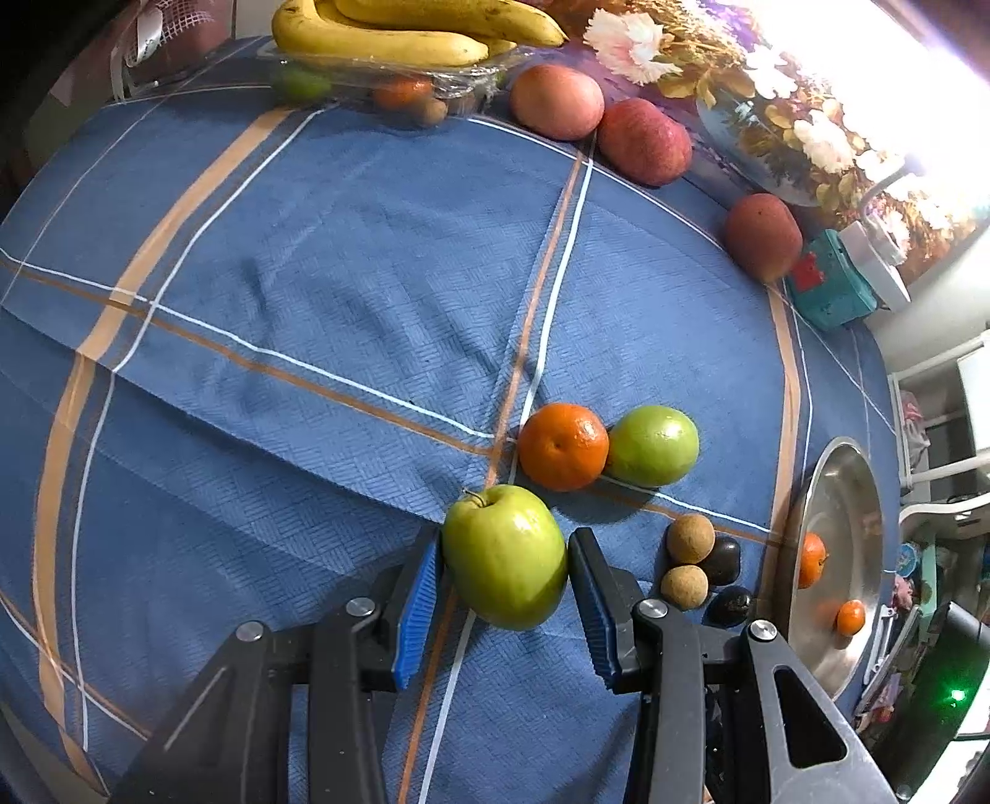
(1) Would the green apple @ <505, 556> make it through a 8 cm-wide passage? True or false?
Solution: true
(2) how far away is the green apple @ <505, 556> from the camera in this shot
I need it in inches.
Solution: 4 in
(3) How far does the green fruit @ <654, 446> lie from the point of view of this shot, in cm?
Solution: 15 cm
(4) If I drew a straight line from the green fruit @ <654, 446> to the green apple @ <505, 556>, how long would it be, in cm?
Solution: 8 cm
